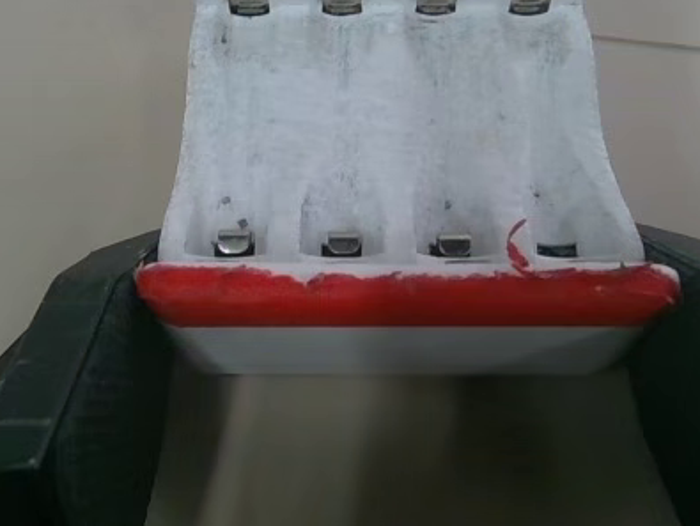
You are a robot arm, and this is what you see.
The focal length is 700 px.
For the log: distance between point (x=383, y=470) and the charger at (x=394, y=124)? Answer in a sentence.
Going straight from point (x=383, y=470) to the charger at (x=394, y=124) covers 4.4 centimeters.
Would you say the charger at (x=394, y=124) sits under 20 centimeters away from the camera?
Yep.
how much further back is point (x=475, y=404) compared to point (x=73, y=280)
Answer in a sentence.
The camera's distance to point (x=475, y=404) is greater than its distance to point (x=73, y=280) by 2.1 centimeters.
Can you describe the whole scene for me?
A worn white plastic object with rounded slots and metal contacts, which looks like a battery charger, sits between two dark gripper fingers. A rough red strip runs across its near edge, with a bit of red peeling up. The background is a plain, dull beige-grey surface.
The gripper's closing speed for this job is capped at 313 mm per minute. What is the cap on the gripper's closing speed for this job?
The closing speed is capped at 313 mm per minute.
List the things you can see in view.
White four-slot battery charger, two dark gripper fingers, plain surface
Any idea how far point (x=151, y=411) is from point (x=475, y=404)? Answer in a sentence.
The actual distance between point (x=151, y=411) and point (x=475, y=404) is close to 4.2 centimeters.
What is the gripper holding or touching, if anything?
The gripper's dark fingers appear to be holding the white slotted object by its sides.
